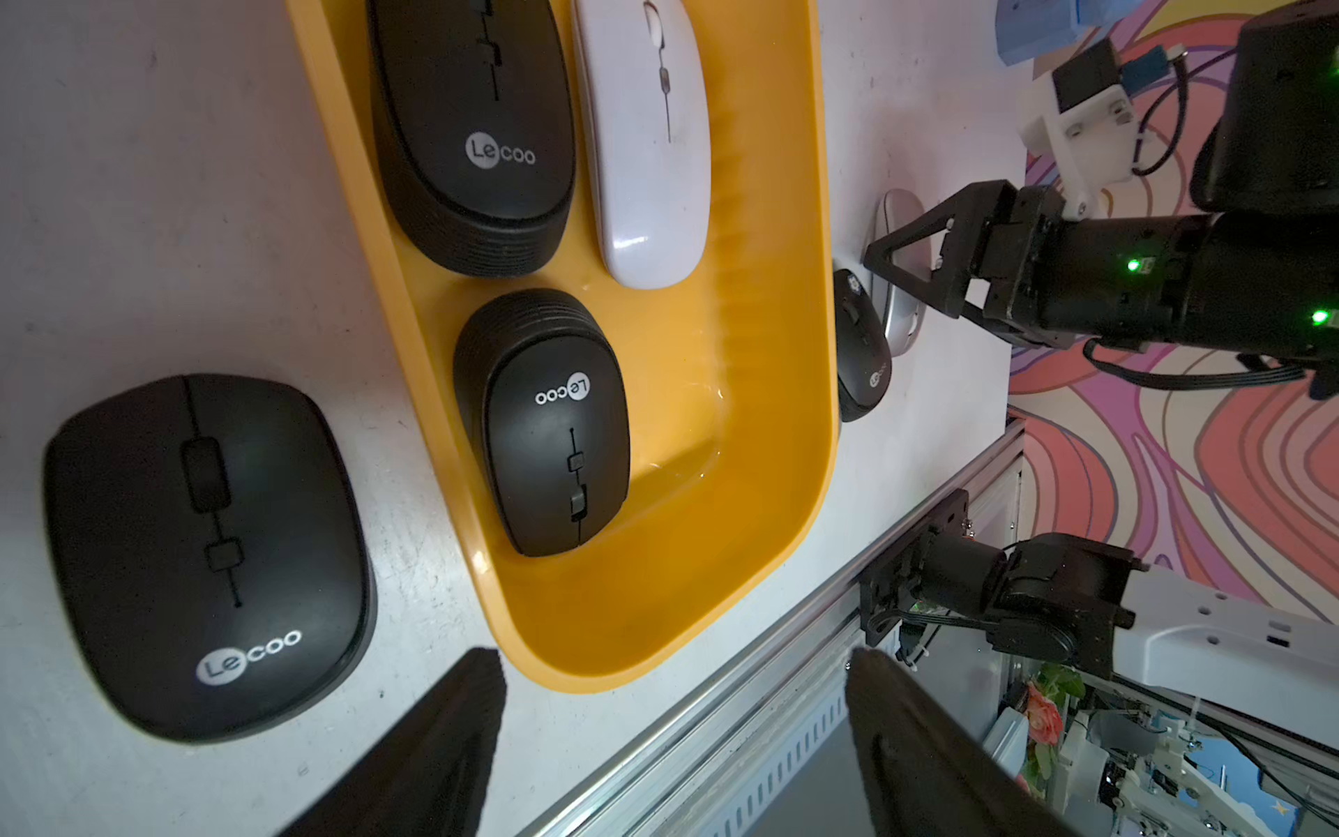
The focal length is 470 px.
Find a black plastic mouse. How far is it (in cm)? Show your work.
Pixel: (541, 399)
Endpoints: (507, 294), (589, 539)
Span in pixels = √((589 − 507)² + (539 − 294)²) = 258 px
True span ≈ 9.5 cm
Depth = focal length × true span / span in pixels = 470 × 9.5 / 258 = 17.3 cm
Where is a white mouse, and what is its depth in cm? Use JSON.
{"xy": [639, 65], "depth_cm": 17.0}
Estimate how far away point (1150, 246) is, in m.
0.230
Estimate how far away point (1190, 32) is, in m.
0.433
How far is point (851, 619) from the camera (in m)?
0.386
